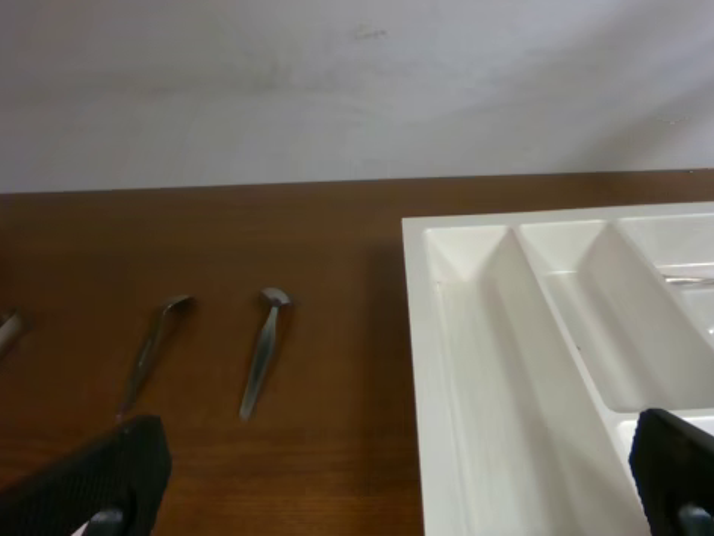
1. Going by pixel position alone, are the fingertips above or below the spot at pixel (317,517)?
The fingertips appear above the spot at pixel (317,517) in the photo.
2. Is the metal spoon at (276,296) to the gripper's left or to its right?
Relative to the end effector, the metal spoon at (276,296) falls on the left.
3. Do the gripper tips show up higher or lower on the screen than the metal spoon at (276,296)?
The gripper tips are lower in the picture.
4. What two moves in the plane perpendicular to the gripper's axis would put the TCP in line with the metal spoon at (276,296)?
The in-plane displacement from the gripper axis to the metal spoon at (276,296) amounts to 10.9 centimeters left and 13.5 centimeters down.
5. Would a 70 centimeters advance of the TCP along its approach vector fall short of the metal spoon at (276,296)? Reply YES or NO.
NO
